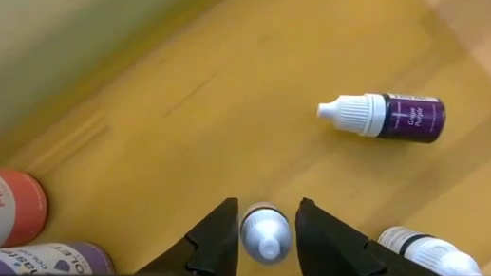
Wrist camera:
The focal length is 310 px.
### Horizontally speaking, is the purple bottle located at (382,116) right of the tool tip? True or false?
true

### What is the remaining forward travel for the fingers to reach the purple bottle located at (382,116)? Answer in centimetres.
around 2.3 centimetres

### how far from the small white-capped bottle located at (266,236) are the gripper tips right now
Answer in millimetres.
around 9 millimetres

